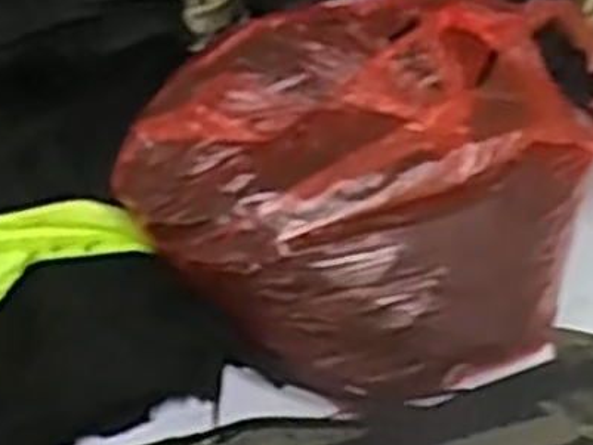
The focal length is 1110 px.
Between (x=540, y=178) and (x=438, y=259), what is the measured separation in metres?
0.08

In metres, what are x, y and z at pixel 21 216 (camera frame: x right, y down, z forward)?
(-0.167, -0.003, 0.689)

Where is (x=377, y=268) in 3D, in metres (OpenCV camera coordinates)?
(0.045, 0.026, 0.616)

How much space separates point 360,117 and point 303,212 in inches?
3.49

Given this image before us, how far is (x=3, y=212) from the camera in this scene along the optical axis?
0.69 metres

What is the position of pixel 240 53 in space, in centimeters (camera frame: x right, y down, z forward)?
(-3.5, -10.5, 69.2)

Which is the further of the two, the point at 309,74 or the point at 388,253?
the point at 309,74

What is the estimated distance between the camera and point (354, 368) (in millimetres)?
633

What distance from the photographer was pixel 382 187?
0.61m

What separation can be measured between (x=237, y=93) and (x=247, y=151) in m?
0.05

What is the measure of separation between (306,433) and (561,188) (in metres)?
0.21

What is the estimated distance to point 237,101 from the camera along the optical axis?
66.5 centimetres

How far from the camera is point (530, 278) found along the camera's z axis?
0.65m

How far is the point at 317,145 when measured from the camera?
650mm

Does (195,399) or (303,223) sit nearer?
(303,223)

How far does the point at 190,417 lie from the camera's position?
67.2 centimetres

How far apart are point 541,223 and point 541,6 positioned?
0.17m

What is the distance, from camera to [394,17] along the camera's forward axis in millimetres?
704

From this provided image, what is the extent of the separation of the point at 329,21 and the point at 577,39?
0.18 m

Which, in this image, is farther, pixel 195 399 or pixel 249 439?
pixel 195 399

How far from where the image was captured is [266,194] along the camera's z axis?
622 millimetres
